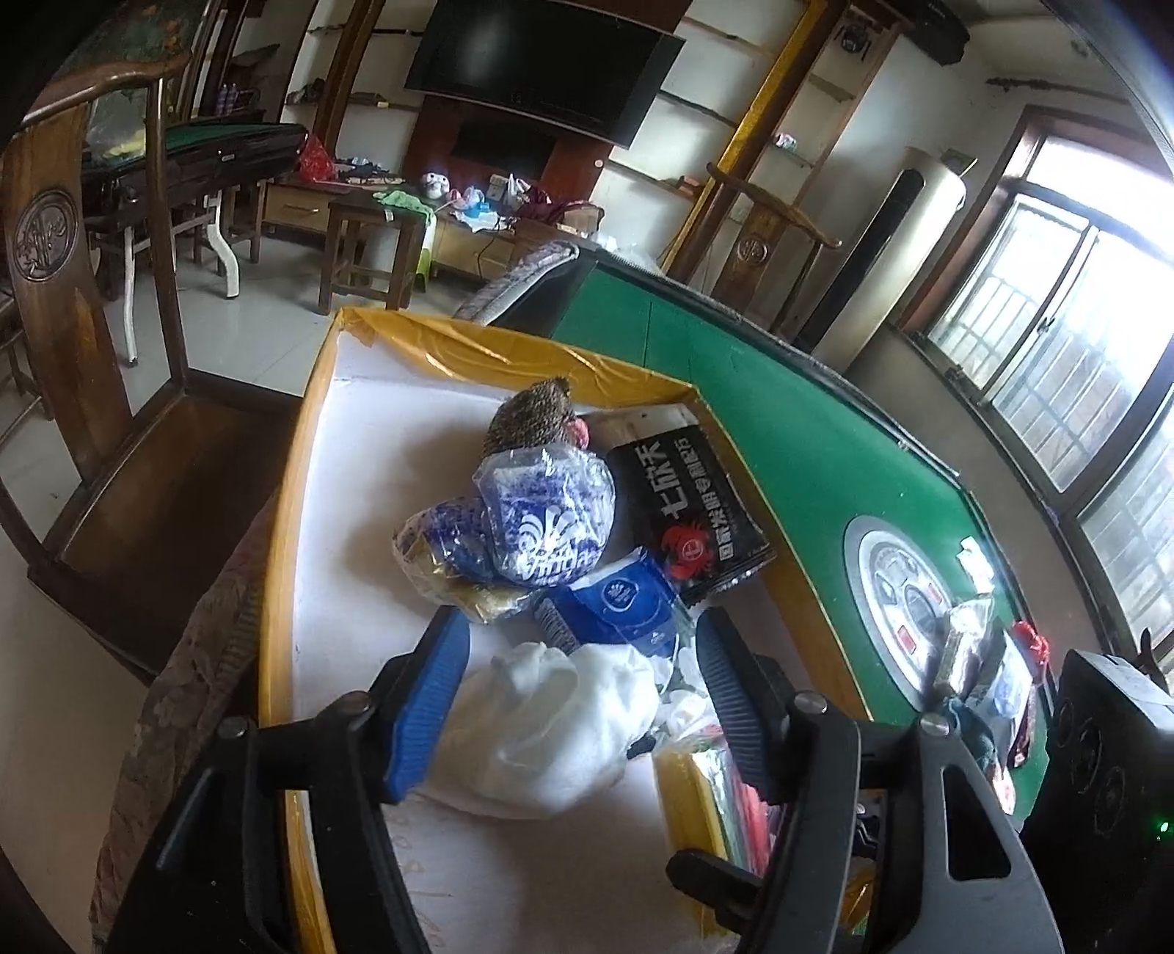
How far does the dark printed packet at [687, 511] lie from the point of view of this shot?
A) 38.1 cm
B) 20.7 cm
B)
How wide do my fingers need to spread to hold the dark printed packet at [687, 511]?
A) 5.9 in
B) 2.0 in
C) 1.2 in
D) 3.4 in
B)
